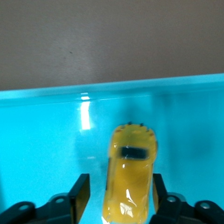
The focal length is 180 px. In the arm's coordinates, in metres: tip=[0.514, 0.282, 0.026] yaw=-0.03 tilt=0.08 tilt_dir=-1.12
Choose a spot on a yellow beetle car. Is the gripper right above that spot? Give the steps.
Yellow beetle car: at (129, 179)
Going straight down, the gripper lands at: (120, 182)
Gap right in the image ≈ 0.008 m
Gap up in the image ≈ 0.009 m
Image right, in the arm's axes = (cos(yaw), sin(yaw)) = (cos(-0.03), sin(-0.03)) = (1.000, -0.030)
Image up, in the arm's axes = (-sin(yaw), cos(yaw)) = (0.030, 1.000)
Move = gap right * image right + gap up * image up = 0.008 * (1.000, -0.030) + 0.009 * (0.030, 1.000) = (0.008, 0.009) m
New position = tip + move = (0.514, 0.282) + (0.008, 0.009) = (0.522, 0.291) m
Length of the move = sqrt(0.008^2 + 0.009^2) = 0.012 m
Lined up (within 0.02 m)? 0.012 < 0.02, so yes
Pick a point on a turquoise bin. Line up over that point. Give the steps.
Turquoise bin: at (37, 140)
Going straight down, the gripper lands at: (120, 182)
Gap right in the image ≈ -0.087 m
Gap up in the image ≈ 0.031 m
Image right, in the arm's axes = (cos(yaw), sin(yaw)) = (cos(-0.03), sin(-0.03)) = (1.000, -0.030)
Image up, in the arm's axes = (-sin(yaw), cos(yaw)) = (0.030, 1.000)
Move = gap right * image right + gap up * image up = -0.087 * (1.000, -0.030) + 0.031 * (0.030, 1.000) = (-0.086, 0.034) m
New position = tip + move = (0.514, 0.282) + (-0.086, 0.034) = (0.428, 0.316) m
Length of the move = sqrt((-0.086)^2 + 0.034^2) = 0.092 m
Lined up before moving (within 0.02 m)? 0.092 >= 0.02, so no
